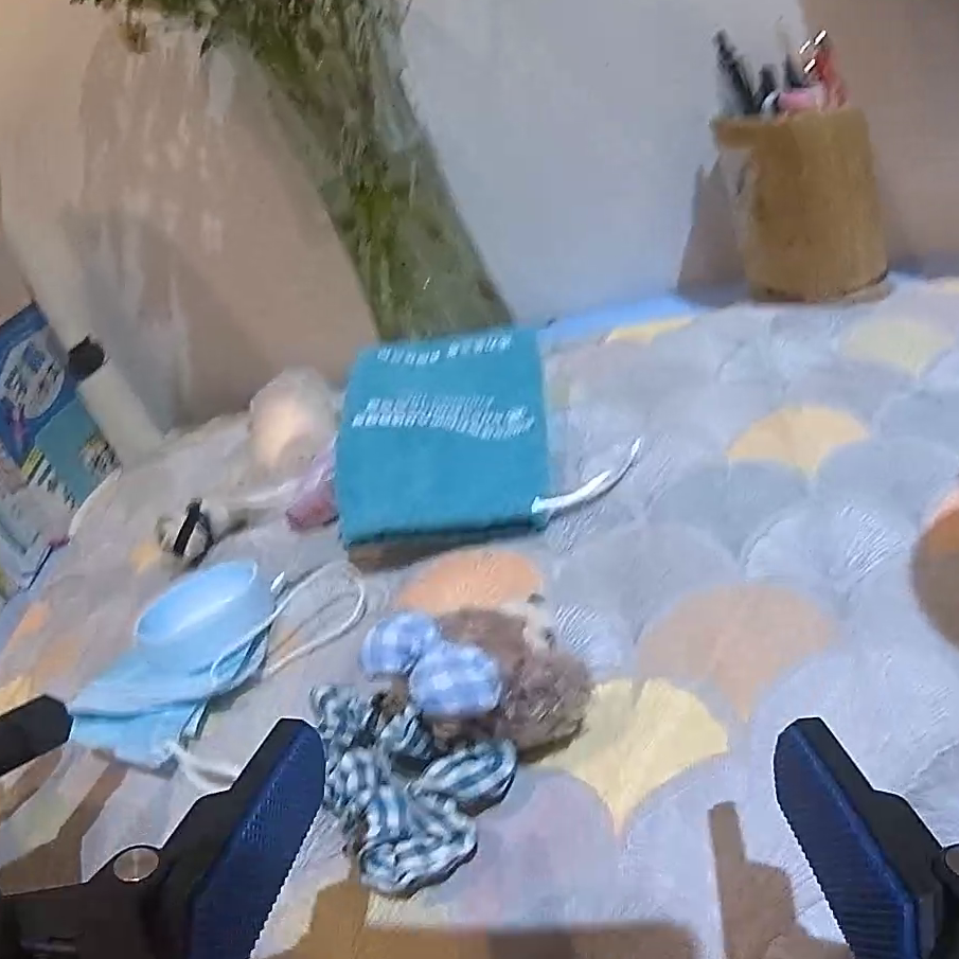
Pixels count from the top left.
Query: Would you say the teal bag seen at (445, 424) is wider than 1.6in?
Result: Yep
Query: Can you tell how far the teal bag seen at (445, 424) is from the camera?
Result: 10.6in
